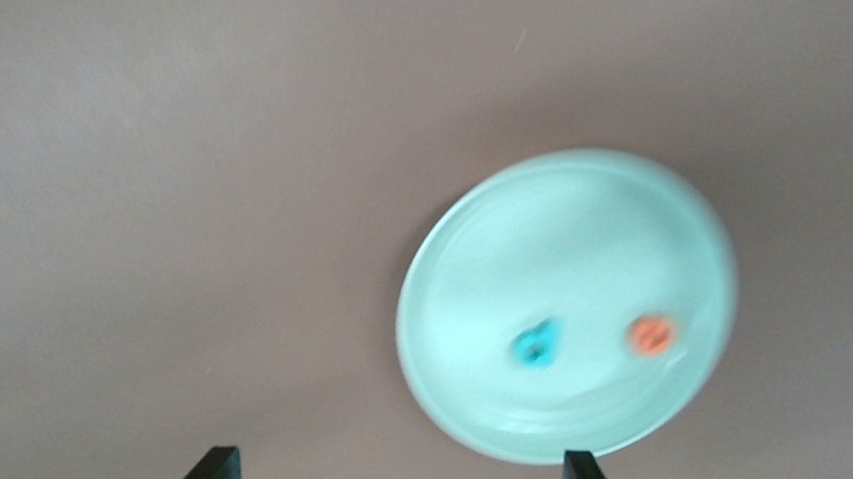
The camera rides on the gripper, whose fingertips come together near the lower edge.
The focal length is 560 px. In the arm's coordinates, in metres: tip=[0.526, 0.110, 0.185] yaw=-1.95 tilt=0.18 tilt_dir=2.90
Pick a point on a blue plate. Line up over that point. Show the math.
Blue plate: pixel (528, 286)
Where the gripper would land: (415, 277)
Offset right in the picture ≈ 0.070 m
Offset up in the picture ≈ -0.013 m
Picture right, in the arm's axes = (cos(yaw), sin(yaw)) = (cos(-1.95), sin(-1.95)) = (-0.370, -0.929)
Picture up, in the arm's axes = (-sin(yaw), cos(yaw)) = (0.929, -0.370)
Move = offset right × picture right + offset up × picture up = 0.070 × (-0.370, -0.929) + (-0.013) × (0.929, -0.370) = (-0.038, -0.060) m
New position = tip + move = (0.526, 0.110) + (-0.038, -0.060) = (0.488, 0.050) m
Distance to move = √((-0.038)² + (-0.060)²) = 0.071 m
Already lined up (within 0.02 m)? 0.071 ≥ 0.02, so no
